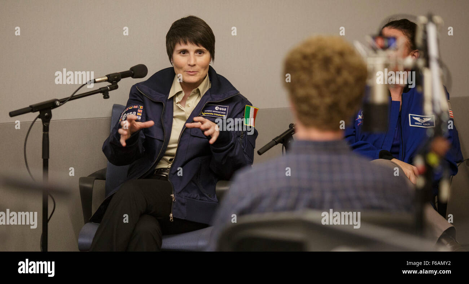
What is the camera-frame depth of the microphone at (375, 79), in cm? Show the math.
Opposite edges: (374, 35), (374, 132)
Physical size across the view ~ 28.3 cm
Size in pixels = 132 - 35 = 97 px
Focal length ~ 1010 px
Depth = focal length * physical size / size in pixels = 1010 * 28.3 / 97 = 294.7 cm
